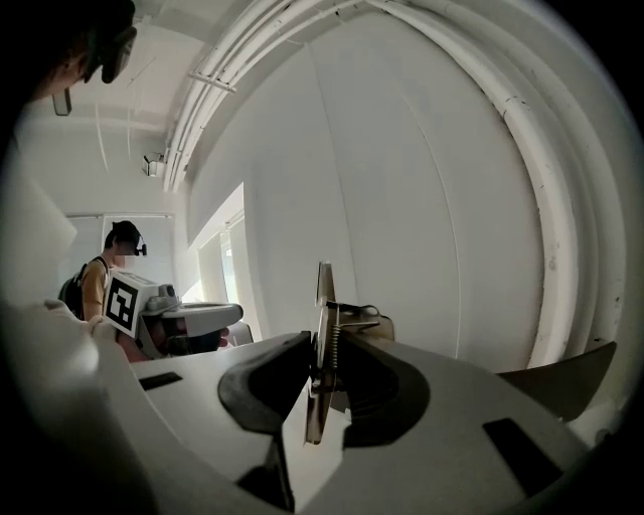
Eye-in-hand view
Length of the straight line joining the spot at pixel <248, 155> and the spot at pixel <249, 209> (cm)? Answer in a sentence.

The direct distance between the spot at pixel <248, 155> and the spot at pixel <249, 209> works out to 37.3 cm.

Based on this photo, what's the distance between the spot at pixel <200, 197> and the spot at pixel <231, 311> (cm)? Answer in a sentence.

Measured point to point, the spot at pixel <200, 197> and the spot at pixel <231, 311> are 189.0 cm apart.

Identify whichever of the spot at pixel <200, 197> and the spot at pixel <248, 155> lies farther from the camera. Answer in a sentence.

Depth comparison of the spot at pixel <200, 197> and the spot at pixel <248, 155>: the farther is the spot at pixel <200, 197>.

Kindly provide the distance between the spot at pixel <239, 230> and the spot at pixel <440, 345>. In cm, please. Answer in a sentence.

The vector from the spot at pixel <239, 230> to the spot at pixel <440, 345> has a length of 136.0 cm.

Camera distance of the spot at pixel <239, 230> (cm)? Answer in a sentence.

The spot at pixel <239, 230> is at a depth of 112.6 cm.

